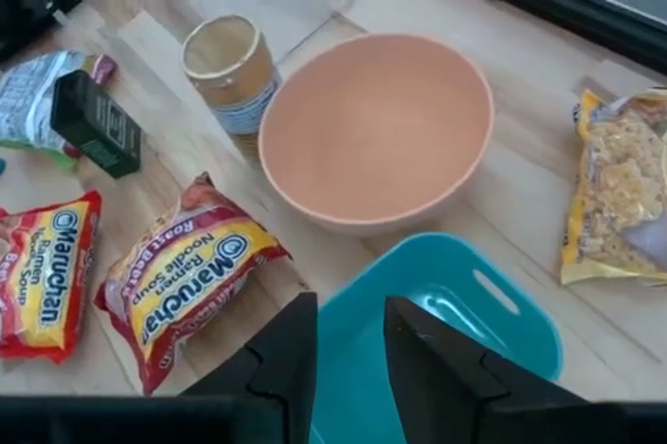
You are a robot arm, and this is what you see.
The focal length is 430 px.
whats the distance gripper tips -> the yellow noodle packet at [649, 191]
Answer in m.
0.230 m
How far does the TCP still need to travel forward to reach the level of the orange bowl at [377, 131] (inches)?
9.9 in
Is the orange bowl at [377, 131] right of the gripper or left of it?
right
